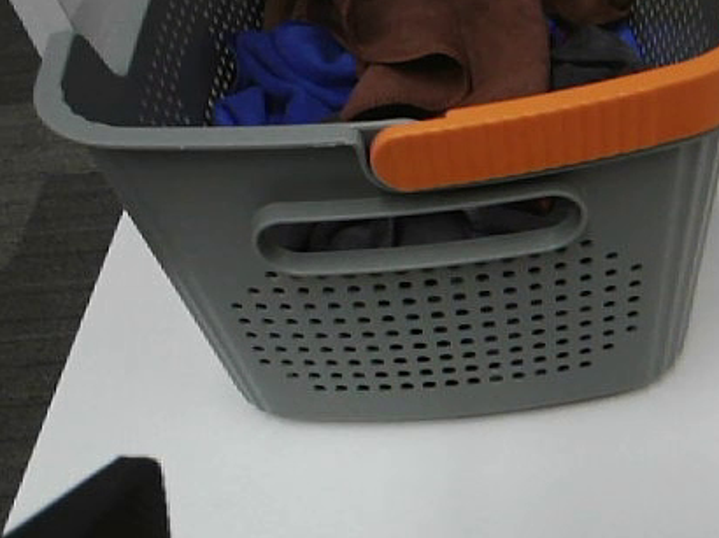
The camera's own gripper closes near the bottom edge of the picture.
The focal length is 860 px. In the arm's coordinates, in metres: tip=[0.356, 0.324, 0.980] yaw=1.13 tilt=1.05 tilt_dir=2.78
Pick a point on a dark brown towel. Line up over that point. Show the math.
Dark brown towel: pixel (435, 4)
Going straight down, the gripper lands: below the picture
Gap right in the picture: about -0.028 m
Gap up in the picture: about 0.345 m
Picture right, in the arm's axes = (cos(yaw), sin(yaw)) = (cos(1.13), sin(1.13)) = (0.427, 0.904)
Picture up, in the arm's axes = (-sin(yaw), cos(yaw)) = (-0.904, 0.427)
Move = gap right * picture right + gap up * picture up = -0.028 * (0.427, 0.904) + 0.345 * (-0.904, 0.427) = (-0.324, 0.122) m
Goal = tip + move = (0.356, 0.324) + (-0.324, 0.122) = (0.032, 0.446) m
Distance to move = sqrt((-0.324)^2 + 0.122^2) = 0.346 m
Lined up already (within 0.02 m)? 0.346 >= 0.02, so no
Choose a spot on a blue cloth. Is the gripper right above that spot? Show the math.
Blue cloth: pixel (295, 74)
Going straight down, the gripper lands: below the picture
Gap right in the picture: about -0.111 m
Gap up in the picture: about 0.345 m
Picture right, in the arm's axes = (cos(yaw), sin(yaw)) = (cos(1.13), sin(1.13)) = (0.427, 0.904)
Picture up, in the arm's axes = (-sin(yaw), cos(yaw)) = (-0.904, 0.427)
Move = gap right * picture right + gap up * picture up = -0.111 * (0.427, 0.904) + 0.345 * (-0.904, 0.427) = (-0.359, 0.047) m
Goal = tip + move = (0.356, 0.324) + (-0.359, 0.047) = (-0.003, 0.371) m
Distance to move = sqrt((-0.359)^2 + 0.047^2) = 0.362 m
Lined up (within 0.02 m)? 0.362 >= 0.02, so no
